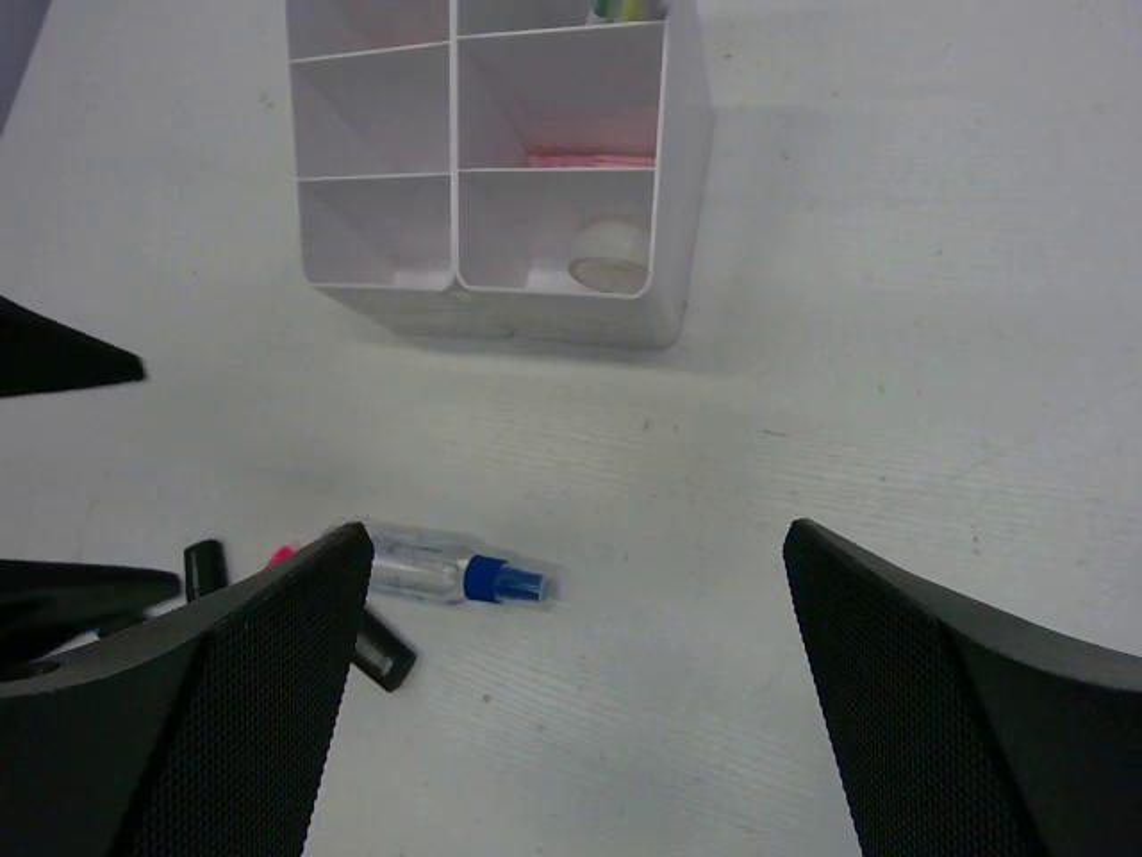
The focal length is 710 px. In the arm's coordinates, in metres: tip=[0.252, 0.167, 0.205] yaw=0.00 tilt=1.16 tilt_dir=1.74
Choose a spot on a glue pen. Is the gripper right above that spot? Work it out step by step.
Glue pen: at (446, 575)
Where the gripper would land: (731, 575)
Offset right in the picture: about -0.136 m
Offset up in the picture: about 0.001 m
Picture right, in the arm's axes = (cos(yaw), sin(yaw)) = (cos(0.00), sin(0.00)) = (1.000, 0.000)
Picture up, in the arm's axes = (-sin(yaw), cos(yaw)) = (0.000, 1.000)
Move = offset right * picture right + offset up * picture up = -0.136 * (1.000, 0.000) + 0.001 * (0.000, 1.000) = (-0.136, 0.001) m
New position = tip + move = (0.252, 0.167) + (-0.136, 0.001) = (0.116, 0.168) m
Length of the move = sqrt((-0.136)^2 + 0.001^2) = 0.136 m
Lined up (within 0.02 m)? 0.136 >= 0.02, so no
